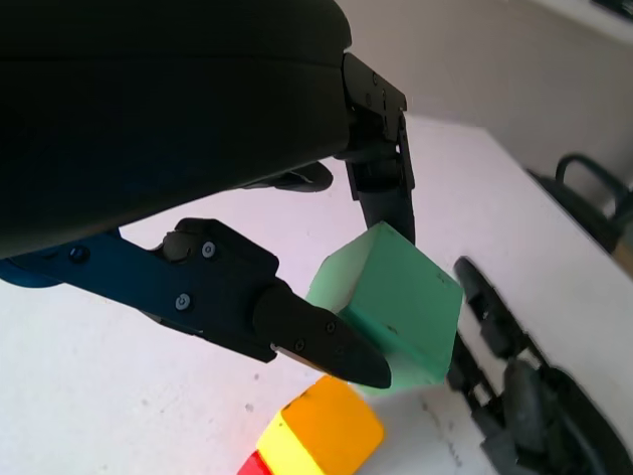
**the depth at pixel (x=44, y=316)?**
Around 10.7 inches

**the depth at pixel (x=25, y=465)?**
Around 8.7 inches

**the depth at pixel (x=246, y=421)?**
Around 10.6 inches

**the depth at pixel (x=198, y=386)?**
Around 10.8 inches

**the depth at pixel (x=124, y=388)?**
Around 10.2 inches

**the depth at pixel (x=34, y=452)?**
Around 8.9 inches

